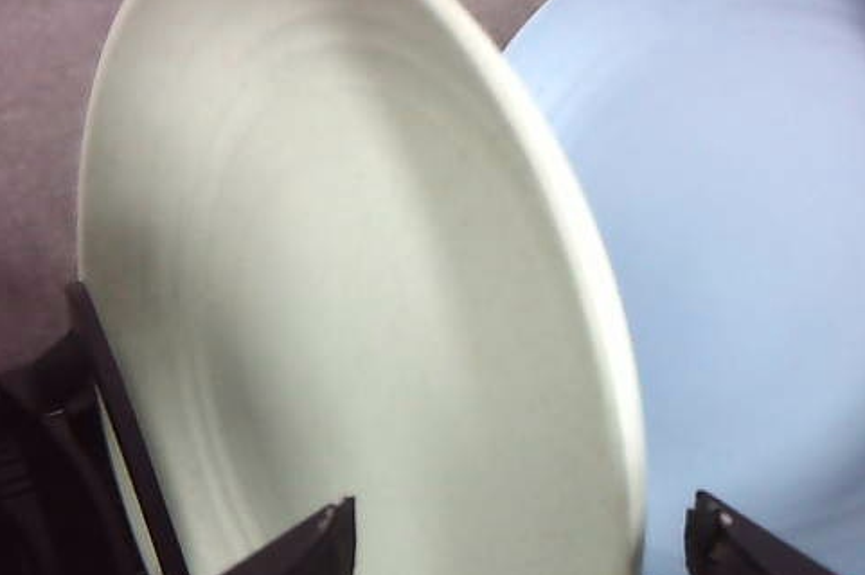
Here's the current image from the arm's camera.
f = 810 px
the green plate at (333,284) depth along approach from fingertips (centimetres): 7
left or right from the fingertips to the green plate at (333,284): left
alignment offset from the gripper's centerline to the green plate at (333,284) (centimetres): left 4; up 2
